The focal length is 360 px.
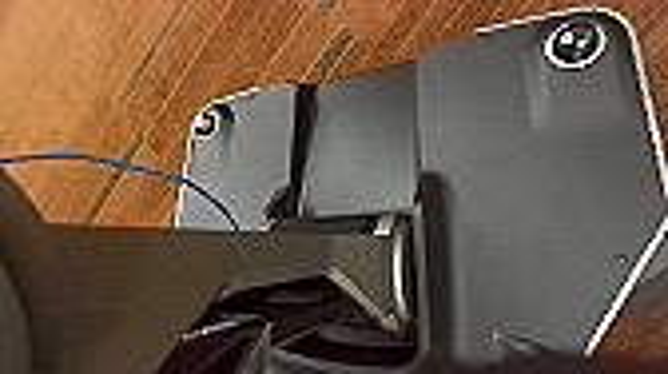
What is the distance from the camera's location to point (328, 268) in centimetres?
27.6

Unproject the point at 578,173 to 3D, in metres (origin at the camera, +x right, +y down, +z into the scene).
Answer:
(0.252, -0.014, 0.369)

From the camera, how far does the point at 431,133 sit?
44.3 cm

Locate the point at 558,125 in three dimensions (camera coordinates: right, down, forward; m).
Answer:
(0.242, -0.066, 0.386)

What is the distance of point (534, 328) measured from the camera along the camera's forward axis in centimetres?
35.2

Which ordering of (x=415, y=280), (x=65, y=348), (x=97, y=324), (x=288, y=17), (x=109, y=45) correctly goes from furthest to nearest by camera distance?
(x=109, y=45), (x=288, y=17), (x=415, y=280), (x=97, y=324), (x=65, y=348)

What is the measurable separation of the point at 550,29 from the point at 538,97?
0.082m

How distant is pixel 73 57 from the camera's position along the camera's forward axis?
1.285 metres

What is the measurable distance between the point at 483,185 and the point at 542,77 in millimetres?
138

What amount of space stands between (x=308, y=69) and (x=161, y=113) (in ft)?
1.687

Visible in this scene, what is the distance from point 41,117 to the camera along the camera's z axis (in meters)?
1.370

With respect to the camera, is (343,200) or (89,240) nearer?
(89,240)

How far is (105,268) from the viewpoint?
0.403ft

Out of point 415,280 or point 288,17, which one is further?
point 288,17

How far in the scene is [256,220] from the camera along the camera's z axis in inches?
20.93

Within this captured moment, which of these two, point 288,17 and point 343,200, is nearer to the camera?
point 343,200

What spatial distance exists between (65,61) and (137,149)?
0.523 metres

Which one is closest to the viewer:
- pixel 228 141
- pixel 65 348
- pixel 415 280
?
pixel 65 348

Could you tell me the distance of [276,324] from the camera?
238 millimetres

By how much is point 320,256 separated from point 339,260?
0.99 inches

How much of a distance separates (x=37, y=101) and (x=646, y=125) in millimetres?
1821

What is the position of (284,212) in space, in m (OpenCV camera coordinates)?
(-0.070, 0.038, 0.517)

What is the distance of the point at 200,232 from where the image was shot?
6.60 inches
